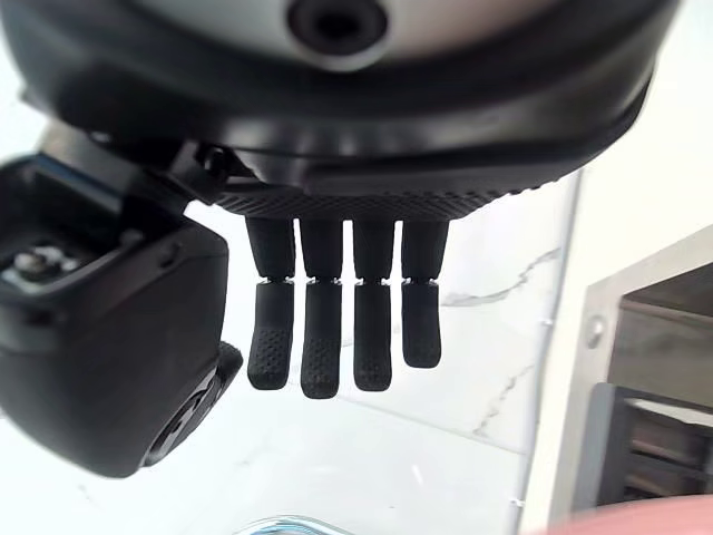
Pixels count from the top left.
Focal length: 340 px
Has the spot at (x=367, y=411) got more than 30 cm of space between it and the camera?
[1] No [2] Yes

[2] Yes

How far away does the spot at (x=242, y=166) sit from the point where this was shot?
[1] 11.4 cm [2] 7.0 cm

[2] 7.0 cm

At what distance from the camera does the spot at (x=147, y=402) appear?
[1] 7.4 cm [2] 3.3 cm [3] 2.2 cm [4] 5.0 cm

[1] 7.4 cm

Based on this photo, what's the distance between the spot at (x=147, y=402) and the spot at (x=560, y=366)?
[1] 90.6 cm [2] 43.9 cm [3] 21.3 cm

[2] 43.9 cm

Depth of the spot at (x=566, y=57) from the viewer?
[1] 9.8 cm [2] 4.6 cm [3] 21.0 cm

[2] 4.6 cm

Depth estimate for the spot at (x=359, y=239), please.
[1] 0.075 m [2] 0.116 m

[2] 0.116 m

